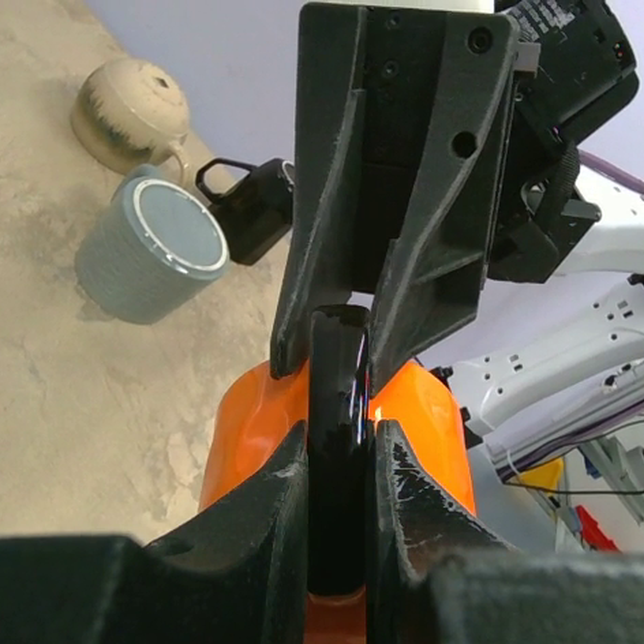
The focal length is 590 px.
(1) A puck slides from the grey ribbed cup horizontally toward the right border of the image. Will it go over the image's central vertical line?
Solution: yes
(2) For someone behind the camera facing the same way, is the grey ribbed cup on their left-hand side?
Solution: yes
